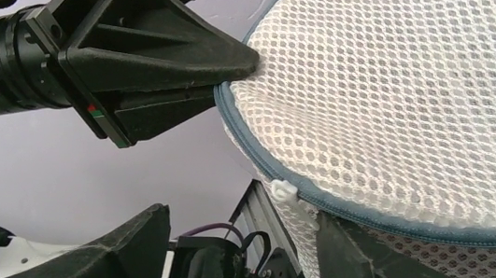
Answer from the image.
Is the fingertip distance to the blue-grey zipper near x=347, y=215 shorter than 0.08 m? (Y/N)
Y
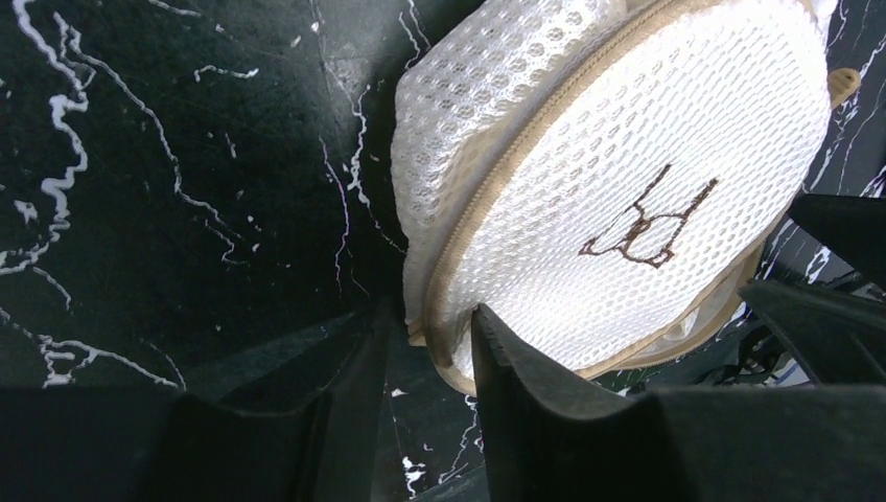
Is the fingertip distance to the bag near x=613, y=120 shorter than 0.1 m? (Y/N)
Y
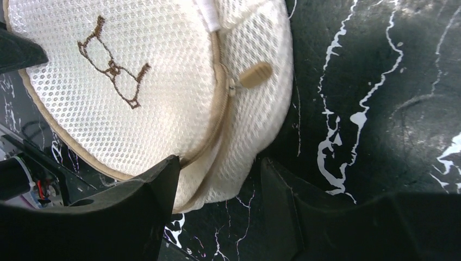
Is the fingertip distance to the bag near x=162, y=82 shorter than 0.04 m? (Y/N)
N
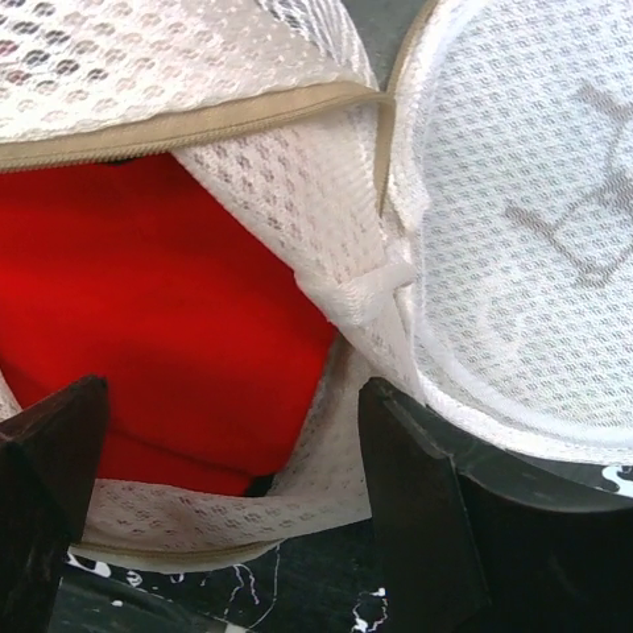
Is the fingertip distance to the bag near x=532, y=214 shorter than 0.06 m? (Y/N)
N
